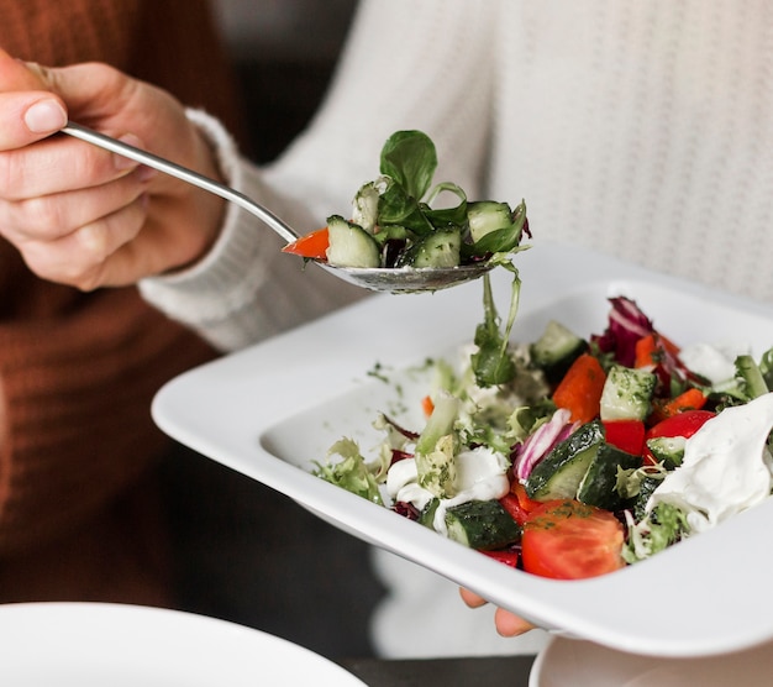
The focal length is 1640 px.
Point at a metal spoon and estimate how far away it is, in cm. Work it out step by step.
Pixel: (288, 232)
Edges: (62, 129), (477, 277)
Size in pixels = sqrt((477 - 62)^2 + (277 - 129)^2) = 441 px
Real size ≈ 15.0 cm
Distance from the camera = focal length * real size / size in pixels = 1640 * 15.0 / 441 = 55.8 cm
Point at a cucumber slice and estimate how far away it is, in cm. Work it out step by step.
Pixel: (566, 465)
Edges: (534, 498), (601, 425)
Size in pixels = sqrt((601 - 534)^2 + (498 - 425)^2) = 99 px
Real size ≈ 3.3 cm
Distance from the camera = focal length * real size / size in pixels = 1640 * 3.3 / 99 = 54.7 cm
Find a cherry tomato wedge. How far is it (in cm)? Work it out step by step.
Pixel: (571, 541)
Edges: (521, 540), (622, 541)
Size in pixels = sqrt((622 - 521)^2 + (541 - 540)^2) = 101 px
Real size ≈ 3.1 cm
Distance from the camera = focal length * real size / size in pixels = 1640 * 3.1 / 101 = 50.3 cm
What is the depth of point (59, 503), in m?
0.790
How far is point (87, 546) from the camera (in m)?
0.855
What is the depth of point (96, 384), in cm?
77.9
